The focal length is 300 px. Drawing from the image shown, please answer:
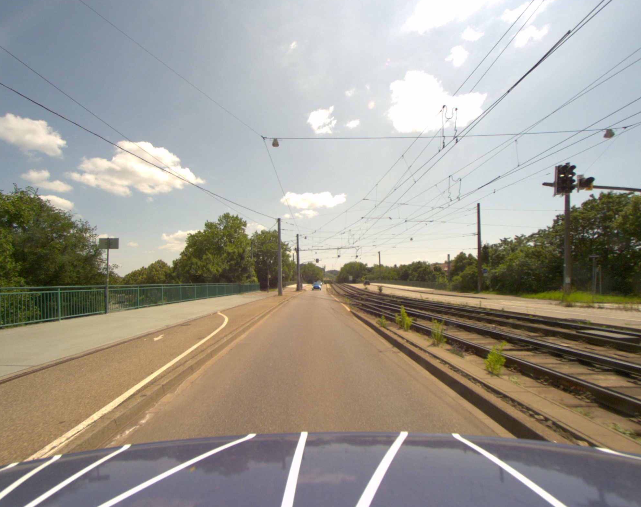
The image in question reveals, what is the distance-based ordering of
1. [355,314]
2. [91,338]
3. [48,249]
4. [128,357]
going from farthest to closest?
[48,249]
[355,314]
[91,338]
[128,357]

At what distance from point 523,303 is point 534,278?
14.8 m

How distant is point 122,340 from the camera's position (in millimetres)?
8117

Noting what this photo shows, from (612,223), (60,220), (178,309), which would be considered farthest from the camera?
(60,220)

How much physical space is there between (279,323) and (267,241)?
6019 cm

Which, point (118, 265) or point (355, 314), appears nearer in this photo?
point (355, 314)

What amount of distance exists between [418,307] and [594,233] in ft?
88.6

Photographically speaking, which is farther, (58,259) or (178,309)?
(58,259)

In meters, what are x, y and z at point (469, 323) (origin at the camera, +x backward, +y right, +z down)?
(-11.34, 5.61, 2.71)

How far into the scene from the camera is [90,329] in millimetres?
9673

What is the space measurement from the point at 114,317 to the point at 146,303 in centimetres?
331

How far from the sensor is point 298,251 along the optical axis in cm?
5552

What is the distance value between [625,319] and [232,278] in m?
32.0

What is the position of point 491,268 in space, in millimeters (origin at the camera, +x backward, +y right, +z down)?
(-40330, 22385, 2182)

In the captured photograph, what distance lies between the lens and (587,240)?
35.4 m

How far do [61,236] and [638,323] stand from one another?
48.6 metres

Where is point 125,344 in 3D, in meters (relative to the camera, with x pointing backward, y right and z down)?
(-7.62, -5.41, 2.50)

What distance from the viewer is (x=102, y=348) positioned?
714 centimetres

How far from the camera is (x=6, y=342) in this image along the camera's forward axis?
294 inches

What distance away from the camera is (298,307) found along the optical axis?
18.2 m

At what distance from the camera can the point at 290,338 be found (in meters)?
8.39

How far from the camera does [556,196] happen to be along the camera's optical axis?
1296 cm

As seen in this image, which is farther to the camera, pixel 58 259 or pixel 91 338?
pixel 58 259
